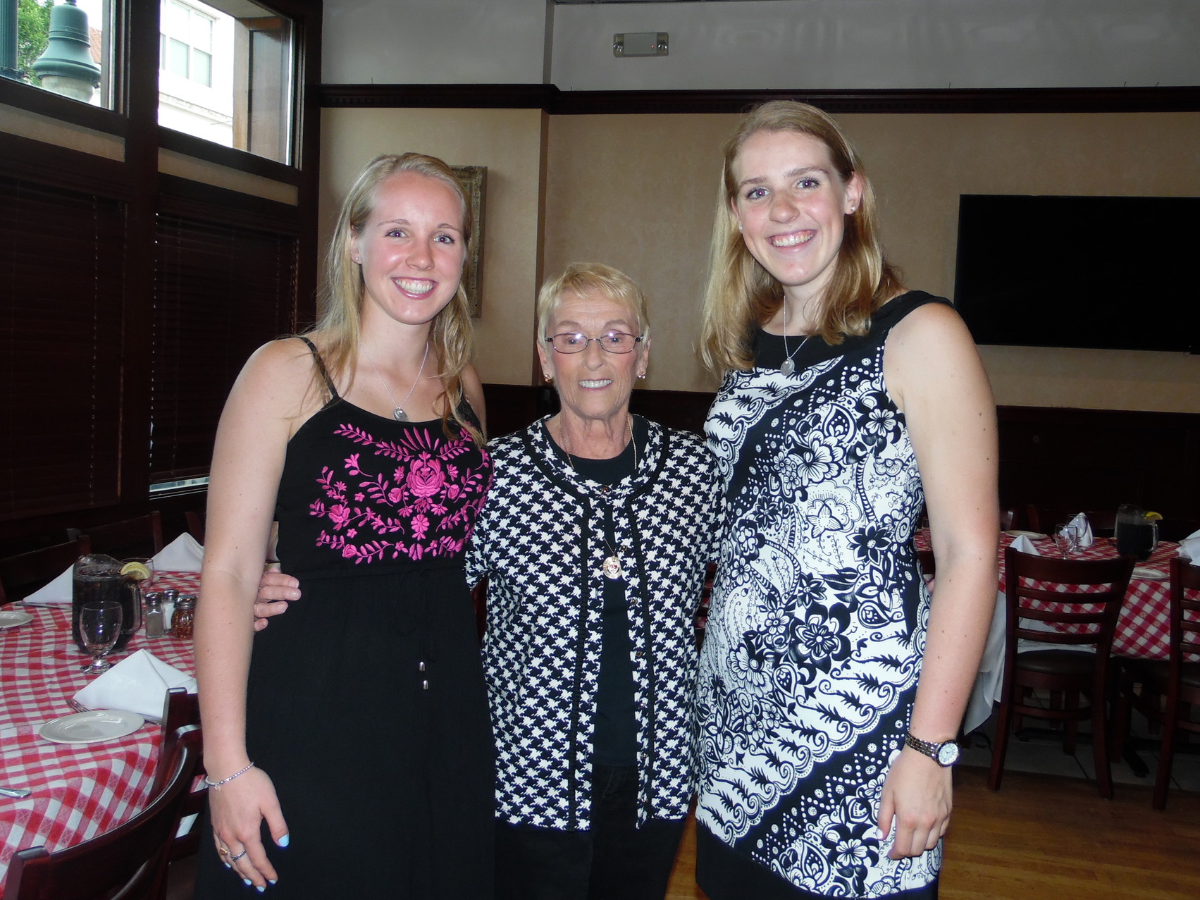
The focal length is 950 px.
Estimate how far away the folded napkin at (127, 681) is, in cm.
211.1
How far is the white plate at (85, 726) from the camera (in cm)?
197.5
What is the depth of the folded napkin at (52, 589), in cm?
297.7
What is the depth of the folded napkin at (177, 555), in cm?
336.5
